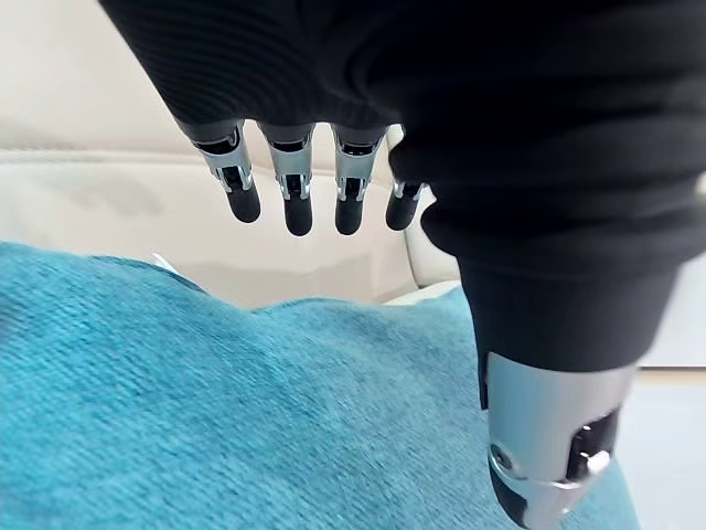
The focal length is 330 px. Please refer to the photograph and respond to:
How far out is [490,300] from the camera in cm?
6.1

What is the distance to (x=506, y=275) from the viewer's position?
0.182 ft

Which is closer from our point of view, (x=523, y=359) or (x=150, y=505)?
(x=523, y=359)

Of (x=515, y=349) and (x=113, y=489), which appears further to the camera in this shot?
(x=113, y=489)

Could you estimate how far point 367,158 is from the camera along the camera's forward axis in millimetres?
131

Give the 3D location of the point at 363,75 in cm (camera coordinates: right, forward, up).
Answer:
(0.0, 5.5, 3.3)

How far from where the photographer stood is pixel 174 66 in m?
0.066

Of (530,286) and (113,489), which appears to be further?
(113,489)

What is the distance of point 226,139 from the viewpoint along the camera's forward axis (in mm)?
111

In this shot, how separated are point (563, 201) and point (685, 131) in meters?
0.016

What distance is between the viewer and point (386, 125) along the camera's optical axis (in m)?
0.087

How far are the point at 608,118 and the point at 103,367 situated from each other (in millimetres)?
131

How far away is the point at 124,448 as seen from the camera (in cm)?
9.6

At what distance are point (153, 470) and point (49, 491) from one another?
25 mm

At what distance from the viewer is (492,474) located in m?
0.083

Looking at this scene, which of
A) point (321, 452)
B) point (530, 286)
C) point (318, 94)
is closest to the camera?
point (530, 286)

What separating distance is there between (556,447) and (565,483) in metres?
0.011

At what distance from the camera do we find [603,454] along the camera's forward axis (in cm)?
6.8

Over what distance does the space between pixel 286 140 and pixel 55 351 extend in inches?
3.81

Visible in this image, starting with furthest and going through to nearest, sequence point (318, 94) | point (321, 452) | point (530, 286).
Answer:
point (321, 452), point (318, 94), point (530, 286)

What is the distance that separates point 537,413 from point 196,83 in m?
0.097

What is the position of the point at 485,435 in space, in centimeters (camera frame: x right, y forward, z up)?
(5.4, 14.6, -7.0)

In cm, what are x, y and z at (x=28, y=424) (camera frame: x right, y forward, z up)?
(-9.2, 9.1, -4.2)
